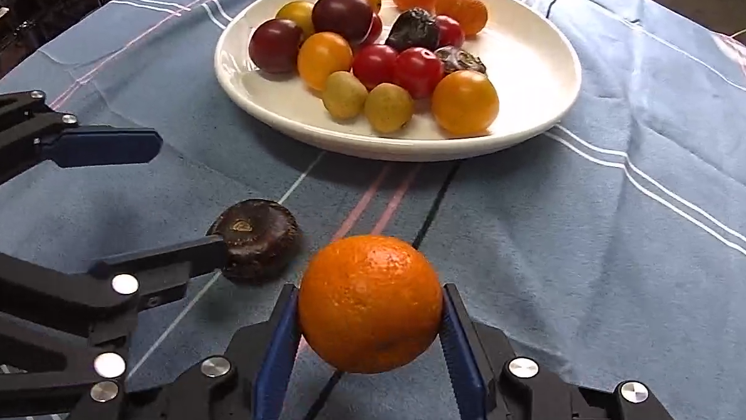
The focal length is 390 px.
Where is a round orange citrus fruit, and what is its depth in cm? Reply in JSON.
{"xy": [370, 303], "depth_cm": 10.1}
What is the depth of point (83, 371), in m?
0.07
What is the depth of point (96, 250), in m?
0.17
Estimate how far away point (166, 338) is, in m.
0.14
